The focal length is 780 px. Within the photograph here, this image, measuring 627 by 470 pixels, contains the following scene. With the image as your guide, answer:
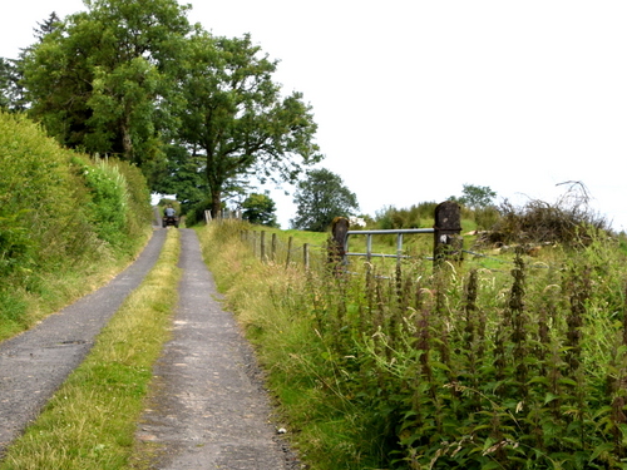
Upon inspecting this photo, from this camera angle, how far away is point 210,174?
51273mm

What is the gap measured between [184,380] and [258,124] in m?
42.2

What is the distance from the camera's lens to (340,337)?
753 centimetres

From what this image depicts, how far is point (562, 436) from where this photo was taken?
3.27m

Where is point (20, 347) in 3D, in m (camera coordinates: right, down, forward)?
(-3.92, 1.50, 10.07)

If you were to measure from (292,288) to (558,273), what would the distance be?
6045mm

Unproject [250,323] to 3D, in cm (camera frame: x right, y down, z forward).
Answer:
(-98, 137, 1184)

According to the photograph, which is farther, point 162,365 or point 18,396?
point 162,365

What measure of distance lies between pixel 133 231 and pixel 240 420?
3142 cm

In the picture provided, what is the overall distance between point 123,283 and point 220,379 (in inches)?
468

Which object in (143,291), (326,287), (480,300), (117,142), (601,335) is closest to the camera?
(601,335)

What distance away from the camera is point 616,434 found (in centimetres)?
308

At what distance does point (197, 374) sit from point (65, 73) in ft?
134

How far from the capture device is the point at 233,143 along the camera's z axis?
50.3 meters

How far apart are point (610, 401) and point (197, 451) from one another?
357 centimetres

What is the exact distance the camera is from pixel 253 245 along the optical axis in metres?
25.8

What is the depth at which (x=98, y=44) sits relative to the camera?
149 feet

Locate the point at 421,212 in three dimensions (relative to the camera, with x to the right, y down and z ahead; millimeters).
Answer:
(3802, -755, 28046)

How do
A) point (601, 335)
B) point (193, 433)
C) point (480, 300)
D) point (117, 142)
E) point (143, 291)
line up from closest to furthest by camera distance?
point (601, 335) → point (480, 300) → point (193, 433) → point (143, 291) → point (117, 142)

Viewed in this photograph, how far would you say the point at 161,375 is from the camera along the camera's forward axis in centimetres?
856

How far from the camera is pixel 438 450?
3450 mm

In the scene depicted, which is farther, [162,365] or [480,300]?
[162,365]

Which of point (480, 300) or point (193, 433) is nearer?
point (480, 300)
